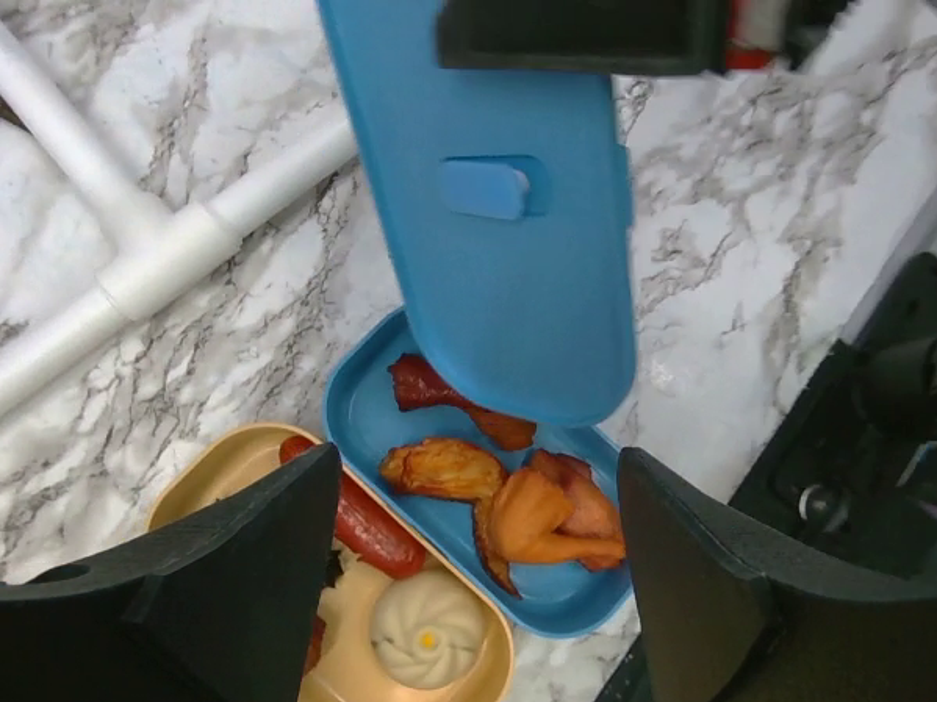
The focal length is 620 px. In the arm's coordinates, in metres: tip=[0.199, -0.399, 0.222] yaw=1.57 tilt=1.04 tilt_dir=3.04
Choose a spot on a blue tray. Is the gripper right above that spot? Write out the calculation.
Blue tray: at (352, 410)
Spot straight below the gripper: (437, 472)
Gap right in the image ~ -0.046 m
Gap up in the image ~ 0.034 m
Image right, in the arm's axes = (cos(yaw), sin(yaw)) = (cos(1.57), sin(1.57)) = (0.001, 1.000)
Image up, in the arm's axes = (-sin(yaw), cos(yaw)) = (-1.000, 0.001)
Move = gap right * image right + gap up * image up = -0.046 * (0.001, 1.000) + 0.034 * (-1.000, 0.001) = (-0.034, -0.046) m
Target = tip + move = (0.199, -0.399) + (-0.034, -0.046) = (0.165, -0.445) m
Length of the move = sqrt((-0.034)**2 + (-0.046)**2) = 0.057 m
Lined up (within 0.02 m)? 0.057 >= 0.02, so no
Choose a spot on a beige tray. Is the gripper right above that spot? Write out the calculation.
Beige tray: at (211, 476)
Spot straight below the gripper: (437, 472)
Gap right in the image ~ -0.116 m
Gap up in the image ~ -0.002 m
Image right, in the arm's axes = (cos(yaw), sin(yaw)) = (cos(1.57), sin(1.57)) = (0.001, 1.000)
Image up, in the arm's axes = (-sin(yaw), cos(yaw)) = (-1.000, 0.001)
Move = gap right * image right + gap up * image up = -0.116 * (0.001, 1.000) + (-0.002) * (-1.000, 0.001) = (0.002, -0.116) m
Target = tip + move = (0.199, -0.399) + (0.002, -0.116) = (0.201, -0.515) m
Length of the move = sqrt(0.002**2 + (-0.116)**2) = 0.116 m
Lined up (within 0.02 m)? 0.116 >= 0.02, so no
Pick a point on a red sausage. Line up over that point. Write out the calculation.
Red sausage: at (373, 535)
Spot straight below the gripper: (437, 472)
Gap right in the image ~ -0.032 m
Gap up in the image ~ -0.031 m
Image right, in the arm's axes = (cos(yaw), sin(yaw)) = (cos(1.57), sin(1.57)) = (0.001, 1.000)
Image up, in the arm's axes = (-sin(yaw), cos(yaw)) = (-1.000, 0.001)
Move = gap right * image right + gap up * image up = -0.032 * (0.001, 1.000) + (-0.031) * (-1.000, 0.001) = (0.031, -0.032) m
Target = tip + move = (0.199, -0.399) + (0.031, -0.032) = (0.230, -0.431) m
Length of the move = sqrt(0.031**2 + (-0.032)**2) = 0.045 m
Lined up before the move (within 0.02 m)? 0.045 >= 0.02, so no
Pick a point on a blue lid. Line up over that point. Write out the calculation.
Blue lid: at (485, 204)
Spot straight below the gripper: (437, 472)
Gap right in the image ~ 0.007 m
Gap up in the image ~ 0.086 m
Image right, in the arm's axes = (cos(yaw), sin(yaw)) = (cos(1.57), sin(1.57)) = (0.001, 1.000)
Image up, in the arm's axes = (-sin(yaw), cos(yaw)) = (-1.000, 0.001)
Move = gap right * image right + gap up * image up = 0.007 * (0.001, 1.000) + 0.086 * (-1.000, 0.001) = (-0.086, 0.007) m
Target = tip + move = (0.199, -0.399) + (-0.086, 0.007) = (0.113, -0.392) m
Length of the move = sqrt((-0.086)**2 + 0.007**2) = 0.086 m
Lined up before the move (within 0.02 m)? 0.086 >= 0.02, so no
